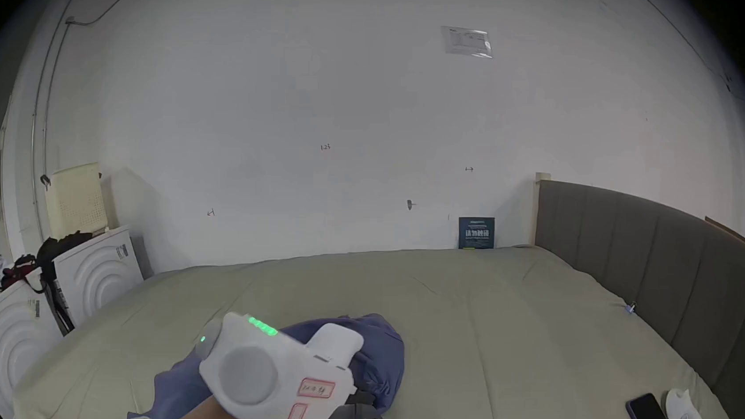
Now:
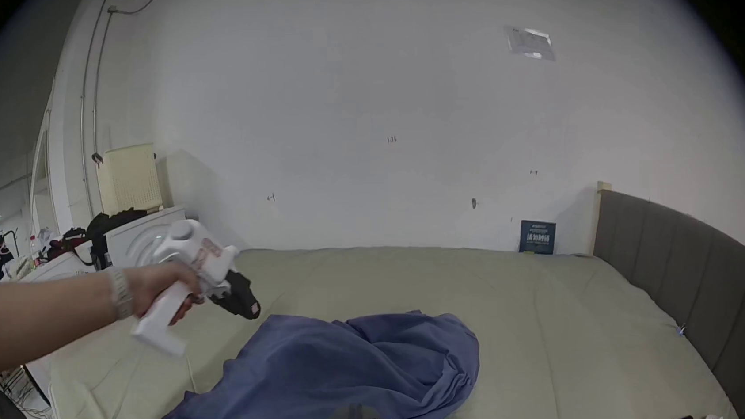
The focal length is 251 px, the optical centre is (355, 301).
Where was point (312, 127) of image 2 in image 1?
[248, 139]
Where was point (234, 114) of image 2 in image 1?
[175, 130]
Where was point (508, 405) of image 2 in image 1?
[437, 403]
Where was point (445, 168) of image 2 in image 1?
[379, 172]
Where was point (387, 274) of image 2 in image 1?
[322, 281]
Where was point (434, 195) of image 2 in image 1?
[370, 199]
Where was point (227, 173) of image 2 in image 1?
[168, 190]
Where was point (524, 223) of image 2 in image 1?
[462, 220]
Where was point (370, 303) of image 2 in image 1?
[301, 312]
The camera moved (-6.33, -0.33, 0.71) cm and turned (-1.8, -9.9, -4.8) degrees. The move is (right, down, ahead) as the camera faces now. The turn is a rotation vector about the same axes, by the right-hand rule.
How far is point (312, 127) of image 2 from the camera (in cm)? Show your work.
In image 1: (248, 139)
Lens distortion: too large to triangulate
Depth by eye ≈ 96.7 cm
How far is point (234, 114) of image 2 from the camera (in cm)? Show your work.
In image 1: (175, 130)
Lens distortion: too large to triangulate
Depth by eye ≈ 100.9 cm
